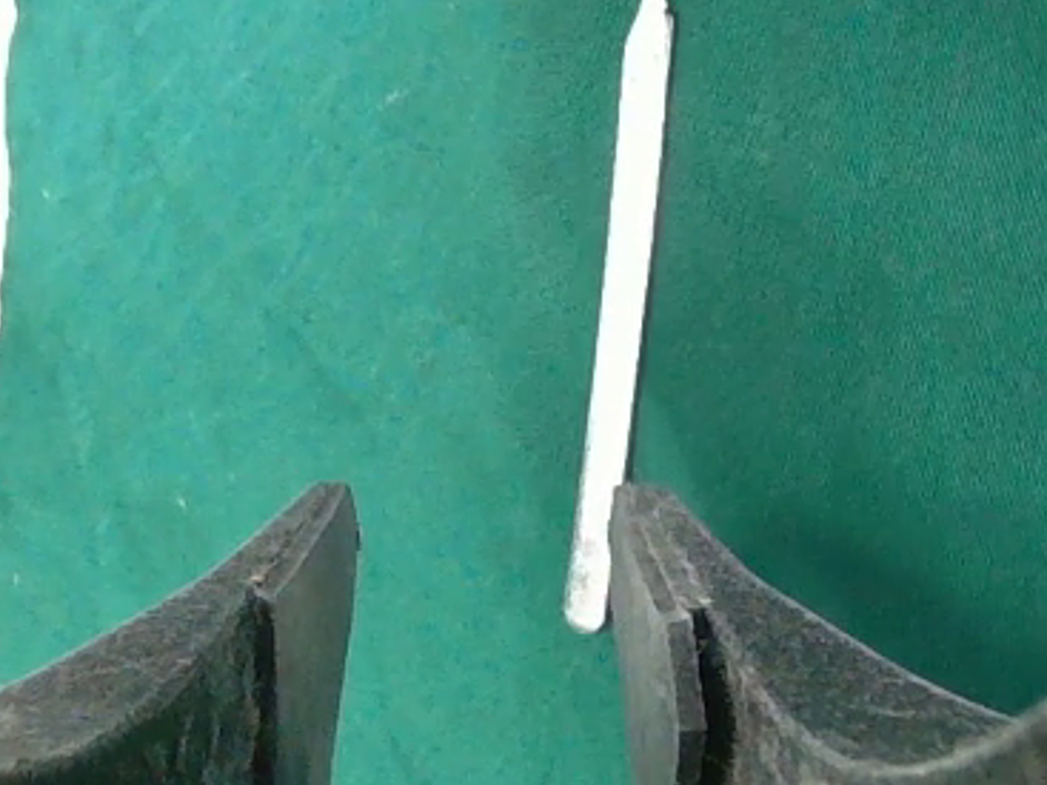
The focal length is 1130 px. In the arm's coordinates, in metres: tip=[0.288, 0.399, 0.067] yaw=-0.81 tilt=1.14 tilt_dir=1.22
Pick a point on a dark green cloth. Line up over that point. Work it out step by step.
Dark green cloth: at (1045, 338)
Going straight down, the gripper lands at: (678, 491)
Error right in the image ≈ 0.057 m
Error up in the image ≈ 0.021 m
Image right, in the arm's axes = (cos(yaw), sin(yaw)) = (cos(-0.81), sin(-0.81)) = (0.689, -0.724)
Image up, in the arm's axes = (-sin(yaw), cos(yaw)) = (0.724, 0.689)
Move = error right × image right + error up × image up = 0.057 × (0.689, -0.724) + 0.021 × (0.724, 0.689) = (0.054, -0.027) m
Target = tip + move = (0.288, 0.399) + (0.054, -0.027) = (0.342, 0.372) m
Distance to move = √(0.054² + (-0.027)²) = 0.060 m
Lined up before moving (within 0.02 m)? 0.060 ≥ 0.02, so no
